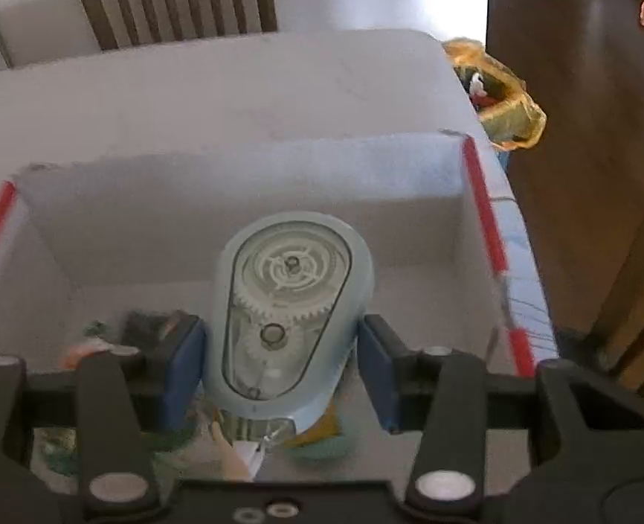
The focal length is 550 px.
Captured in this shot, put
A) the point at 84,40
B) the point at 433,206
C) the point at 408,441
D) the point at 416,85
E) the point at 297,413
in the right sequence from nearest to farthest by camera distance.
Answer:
the point at 297,413 < the point at 408,441 < the point at 433,206 < the point at 416,85 < the point at 84,40

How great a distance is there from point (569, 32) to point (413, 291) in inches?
81.02

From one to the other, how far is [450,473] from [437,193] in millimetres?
265

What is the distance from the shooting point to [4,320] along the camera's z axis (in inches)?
11.27

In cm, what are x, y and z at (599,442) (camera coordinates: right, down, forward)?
(3.8, 2.5, 6.6)

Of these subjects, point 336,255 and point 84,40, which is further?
point 84,40

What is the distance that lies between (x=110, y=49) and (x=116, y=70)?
0.718 m

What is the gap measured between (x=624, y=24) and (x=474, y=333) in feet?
7.575

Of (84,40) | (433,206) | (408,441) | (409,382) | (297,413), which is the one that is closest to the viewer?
(409,382)

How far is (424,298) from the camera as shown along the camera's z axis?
1.150ft

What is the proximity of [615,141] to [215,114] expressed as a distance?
1.452 m

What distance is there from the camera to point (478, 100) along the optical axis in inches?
49.18

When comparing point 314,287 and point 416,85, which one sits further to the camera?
point 416,85

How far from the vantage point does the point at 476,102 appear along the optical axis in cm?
124.9

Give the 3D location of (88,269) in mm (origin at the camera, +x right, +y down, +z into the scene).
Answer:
(-164, 8, 367)

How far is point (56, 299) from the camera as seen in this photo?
1.159 ft

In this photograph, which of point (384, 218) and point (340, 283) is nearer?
point (340, 283)

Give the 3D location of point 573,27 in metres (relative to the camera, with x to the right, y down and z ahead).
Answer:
(1.053, -0.928, 1.958)

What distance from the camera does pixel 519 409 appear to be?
0.096 meters

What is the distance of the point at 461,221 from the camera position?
0.320m

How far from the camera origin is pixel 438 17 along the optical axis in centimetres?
128.1

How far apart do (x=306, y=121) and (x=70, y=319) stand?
26.4 cm

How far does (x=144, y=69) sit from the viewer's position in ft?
1.886
